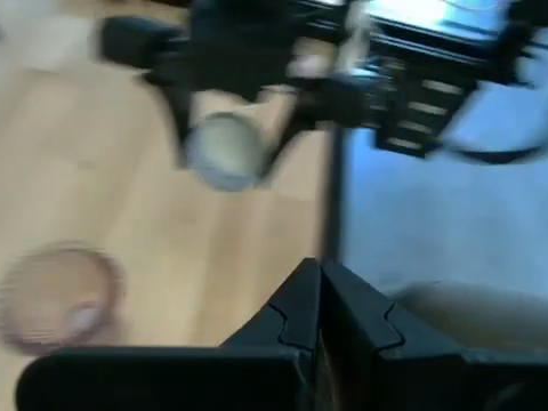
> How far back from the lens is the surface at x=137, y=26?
9.5 in
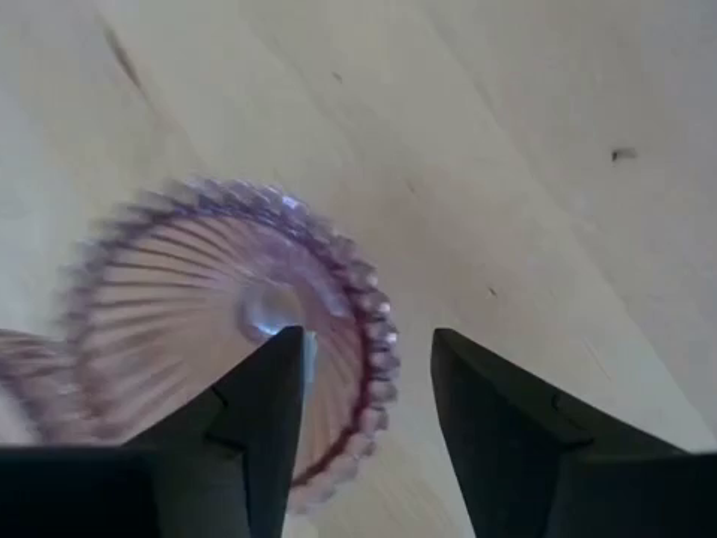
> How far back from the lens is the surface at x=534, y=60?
6.6 in
